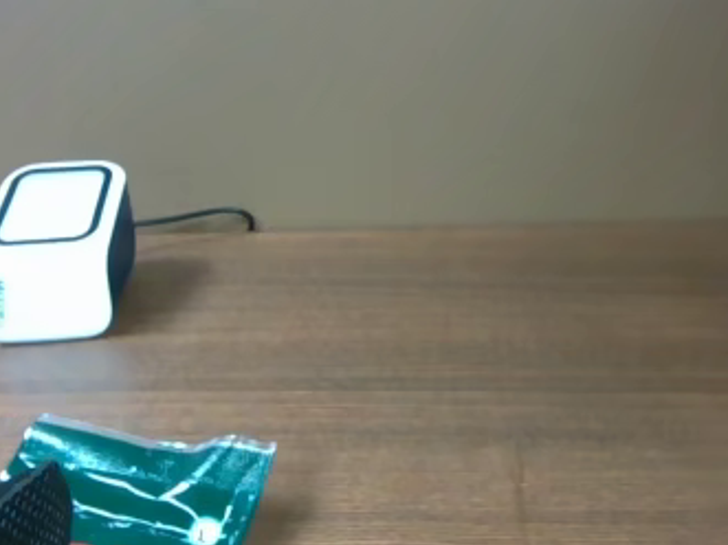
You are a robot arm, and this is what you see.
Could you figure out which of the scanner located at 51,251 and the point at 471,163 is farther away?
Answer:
The point at 471,163
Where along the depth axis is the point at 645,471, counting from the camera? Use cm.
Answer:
Around 35.4 centimeters
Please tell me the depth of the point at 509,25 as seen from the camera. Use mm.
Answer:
Around 546 millimeters
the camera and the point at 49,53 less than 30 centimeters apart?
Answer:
No
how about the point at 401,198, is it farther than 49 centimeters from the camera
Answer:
Yes
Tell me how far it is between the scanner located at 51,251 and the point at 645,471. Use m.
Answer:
Around 0.381 meters
